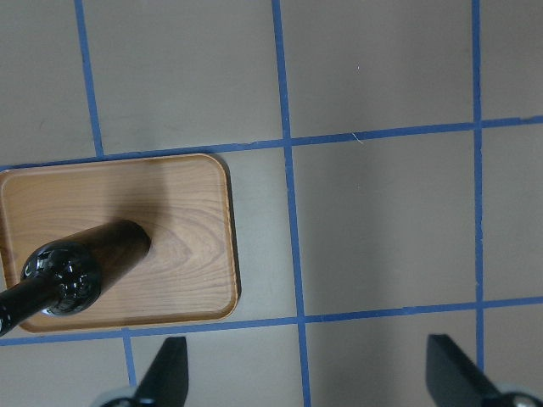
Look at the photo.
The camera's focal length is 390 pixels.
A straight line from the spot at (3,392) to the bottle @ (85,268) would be 0.348m long.
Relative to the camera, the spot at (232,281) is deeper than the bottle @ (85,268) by 0.162m.
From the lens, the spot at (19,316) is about 0.292m away.
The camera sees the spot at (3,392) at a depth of 0.551m.
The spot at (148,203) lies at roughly 0.513m from the camera.
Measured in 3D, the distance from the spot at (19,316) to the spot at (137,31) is 0.356m.
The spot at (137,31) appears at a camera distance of 0.486m.
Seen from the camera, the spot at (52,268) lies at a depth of 0.347m.
